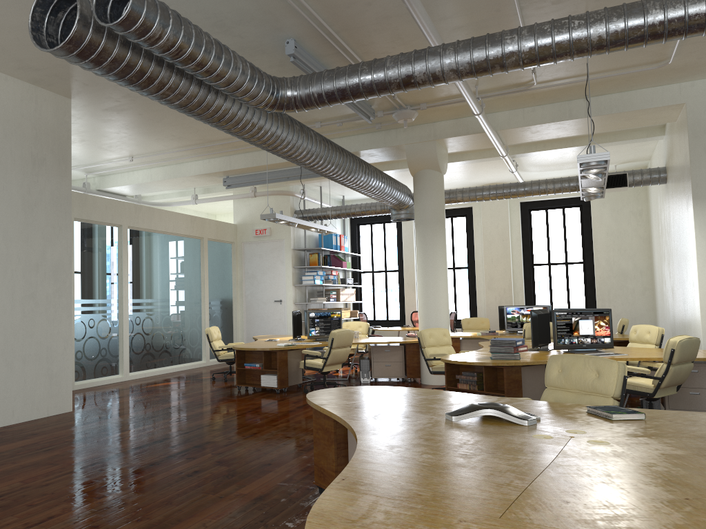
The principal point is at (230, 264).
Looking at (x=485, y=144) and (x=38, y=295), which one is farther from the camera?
(x=485, y=144)

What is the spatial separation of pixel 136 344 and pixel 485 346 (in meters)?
6.54

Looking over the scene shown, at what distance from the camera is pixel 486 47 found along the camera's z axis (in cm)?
510

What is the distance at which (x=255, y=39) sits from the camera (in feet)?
22.7

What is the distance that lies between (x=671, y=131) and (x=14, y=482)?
439 inches

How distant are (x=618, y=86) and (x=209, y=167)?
7120 mm

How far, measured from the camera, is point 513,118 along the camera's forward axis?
31.8 feet

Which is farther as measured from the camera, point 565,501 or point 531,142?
point 531,142

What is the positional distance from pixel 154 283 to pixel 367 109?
5.92 meters

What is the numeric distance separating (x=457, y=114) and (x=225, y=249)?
23.2ft

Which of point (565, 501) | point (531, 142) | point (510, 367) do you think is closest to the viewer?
point (565, 501)

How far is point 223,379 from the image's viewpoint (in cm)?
1179

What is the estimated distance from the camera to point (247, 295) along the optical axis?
15.7m

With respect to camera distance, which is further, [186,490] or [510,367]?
[510,367]

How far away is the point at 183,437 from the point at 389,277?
18.0 metres

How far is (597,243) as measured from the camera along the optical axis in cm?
1499

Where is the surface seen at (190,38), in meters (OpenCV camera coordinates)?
(-0.31, -1.74, 4.71)

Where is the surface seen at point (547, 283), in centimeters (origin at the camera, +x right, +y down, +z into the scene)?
(1148, 69, 2220)

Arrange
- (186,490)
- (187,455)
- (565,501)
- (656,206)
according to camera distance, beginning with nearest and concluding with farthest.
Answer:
(565,501) < (186,490) < (187,455) < (656,206)

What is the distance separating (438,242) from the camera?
34.5ft

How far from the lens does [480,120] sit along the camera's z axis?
28.9 ft

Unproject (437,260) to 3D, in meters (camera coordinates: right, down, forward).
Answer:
(3.55, -0.08, 10.50)

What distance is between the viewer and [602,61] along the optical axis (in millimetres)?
7786
